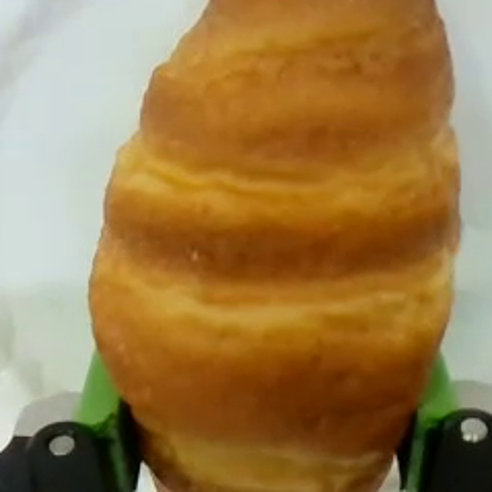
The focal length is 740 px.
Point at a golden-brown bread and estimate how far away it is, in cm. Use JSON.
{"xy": [268, 289], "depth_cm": 10.1}
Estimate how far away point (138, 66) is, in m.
0.14
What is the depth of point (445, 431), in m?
0.10
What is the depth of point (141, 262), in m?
0.11
